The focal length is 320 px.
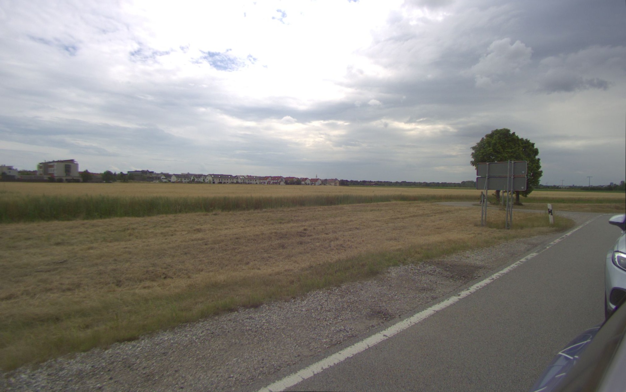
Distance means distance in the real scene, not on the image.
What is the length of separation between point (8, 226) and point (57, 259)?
22.8 feet

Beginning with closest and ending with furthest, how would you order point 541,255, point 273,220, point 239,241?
point 541,255 < point 239,241 < point 273,220

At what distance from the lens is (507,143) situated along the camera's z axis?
35806mm

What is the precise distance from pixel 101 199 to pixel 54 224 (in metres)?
3.76

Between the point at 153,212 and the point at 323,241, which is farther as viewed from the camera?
the point at 153,212

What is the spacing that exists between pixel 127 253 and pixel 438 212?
19293 millimetres

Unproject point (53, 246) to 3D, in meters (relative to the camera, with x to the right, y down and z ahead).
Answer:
(-6.43, 1.32, 8.16)

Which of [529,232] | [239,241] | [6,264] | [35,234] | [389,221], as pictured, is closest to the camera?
[6,264]

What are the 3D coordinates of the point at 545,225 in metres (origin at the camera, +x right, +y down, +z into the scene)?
(10.07, 1.35, 13.77)

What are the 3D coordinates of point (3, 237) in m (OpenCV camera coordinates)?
(-8.76, 1.24, 9.27)

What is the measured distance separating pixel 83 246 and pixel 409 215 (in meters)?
15.7

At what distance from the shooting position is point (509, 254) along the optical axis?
7834 millimetres

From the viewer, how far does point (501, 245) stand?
8873 mm

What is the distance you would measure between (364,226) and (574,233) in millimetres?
7432

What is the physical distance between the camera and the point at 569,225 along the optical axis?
13742 mm

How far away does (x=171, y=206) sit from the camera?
1751 cm

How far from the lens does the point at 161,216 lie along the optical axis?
1562cm

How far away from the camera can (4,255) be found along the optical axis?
696 cm

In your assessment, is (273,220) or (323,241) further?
(273,220)

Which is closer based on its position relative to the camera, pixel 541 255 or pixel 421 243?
pixel 541 255

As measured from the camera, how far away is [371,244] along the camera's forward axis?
931 centimetres

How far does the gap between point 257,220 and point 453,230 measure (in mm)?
8428

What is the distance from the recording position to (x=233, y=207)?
20.7m
